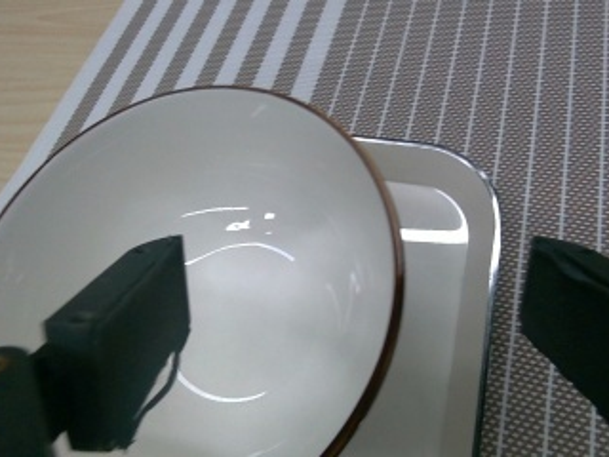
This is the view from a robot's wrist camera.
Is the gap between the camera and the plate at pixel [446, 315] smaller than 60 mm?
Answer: No
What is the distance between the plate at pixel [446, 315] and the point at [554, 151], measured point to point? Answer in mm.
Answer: 83 mm
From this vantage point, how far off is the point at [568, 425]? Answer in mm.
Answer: 125 mm
